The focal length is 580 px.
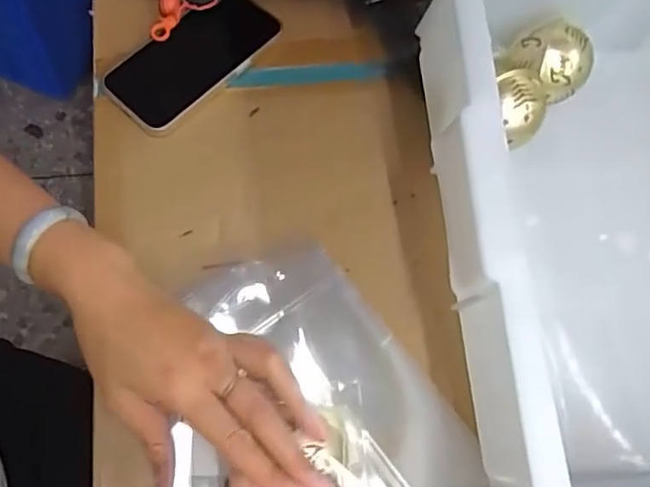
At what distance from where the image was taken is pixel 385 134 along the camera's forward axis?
0.465 metres

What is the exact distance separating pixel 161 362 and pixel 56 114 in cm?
117.8

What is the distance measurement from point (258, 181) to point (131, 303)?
0.507ft

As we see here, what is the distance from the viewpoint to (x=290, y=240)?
0.433m

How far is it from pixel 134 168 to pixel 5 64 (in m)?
1.007

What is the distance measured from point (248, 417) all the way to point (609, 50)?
15.64 inches

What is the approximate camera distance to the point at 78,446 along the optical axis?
22.83 inches

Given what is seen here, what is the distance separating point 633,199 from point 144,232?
368 millimetres

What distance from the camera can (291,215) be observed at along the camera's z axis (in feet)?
1.456

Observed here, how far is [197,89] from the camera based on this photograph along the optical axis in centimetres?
44.8

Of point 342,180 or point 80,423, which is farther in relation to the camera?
point 80,423

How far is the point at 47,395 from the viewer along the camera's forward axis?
56.5 cm

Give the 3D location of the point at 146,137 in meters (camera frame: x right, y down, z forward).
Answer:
(-0.140, -0.083, 0.438)

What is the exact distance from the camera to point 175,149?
1.432ft

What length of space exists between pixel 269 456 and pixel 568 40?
346 mm

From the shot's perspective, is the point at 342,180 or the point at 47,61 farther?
the point at 47,61

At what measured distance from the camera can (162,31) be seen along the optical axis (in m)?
0.459

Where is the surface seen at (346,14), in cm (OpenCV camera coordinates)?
(1.4, -18.9, 49.1)

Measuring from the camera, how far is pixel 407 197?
1.514ft

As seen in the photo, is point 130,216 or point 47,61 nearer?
point 130,216

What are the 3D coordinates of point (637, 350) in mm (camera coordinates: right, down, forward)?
(200, 70, 425)

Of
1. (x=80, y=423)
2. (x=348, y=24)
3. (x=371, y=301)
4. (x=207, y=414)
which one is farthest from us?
(x=80, y=423)

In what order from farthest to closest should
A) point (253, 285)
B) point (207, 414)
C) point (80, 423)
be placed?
point (80, 423)
point (253, 285)
point (207, 414)
